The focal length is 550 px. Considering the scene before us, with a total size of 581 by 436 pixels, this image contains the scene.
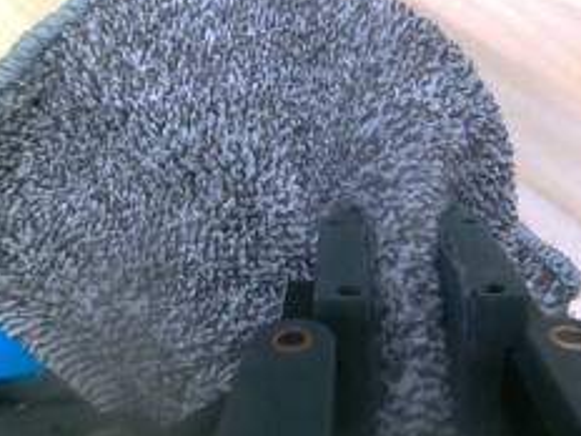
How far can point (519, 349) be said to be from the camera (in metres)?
0.069

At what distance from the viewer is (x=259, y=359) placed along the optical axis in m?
0.066

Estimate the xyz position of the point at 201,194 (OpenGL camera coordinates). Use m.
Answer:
(-0.017, 0.005, -0.106)

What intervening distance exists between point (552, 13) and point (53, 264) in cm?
16.1

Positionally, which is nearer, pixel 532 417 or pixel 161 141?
pixel 532 417

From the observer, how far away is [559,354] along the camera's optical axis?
0.063 meters

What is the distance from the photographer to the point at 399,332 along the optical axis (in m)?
0.083

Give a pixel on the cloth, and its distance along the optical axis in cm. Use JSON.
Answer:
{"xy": [196, 171], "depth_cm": 10.8}

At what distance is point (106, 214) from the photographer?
107 millimetres

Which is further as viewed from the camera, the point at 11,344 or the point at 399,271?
the point at 11,344

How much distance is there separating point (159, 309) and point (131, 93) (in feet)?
0.148

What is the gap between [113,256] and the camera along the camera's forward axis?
4.09 inches

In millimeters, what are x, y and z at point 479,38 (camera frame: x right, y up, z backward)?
(61, 58, -171)

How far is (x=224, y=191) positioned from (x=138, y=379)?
1.44 inches

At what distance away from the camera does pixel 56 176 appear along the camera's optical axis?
0.110 meters

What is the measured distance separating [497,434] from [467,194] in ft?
0.144

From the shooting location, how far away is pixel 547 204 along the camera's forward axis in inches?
5.77
